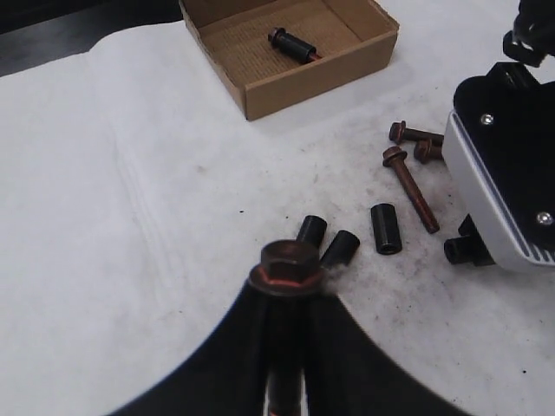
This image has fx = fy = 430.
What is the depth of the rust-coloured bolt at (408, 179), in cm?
32.7
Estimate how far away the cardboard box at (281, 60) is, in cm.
40.1
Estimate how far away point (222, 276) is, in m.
0.300
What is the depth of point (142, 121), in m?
0.382
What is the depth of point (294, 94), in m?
0.378
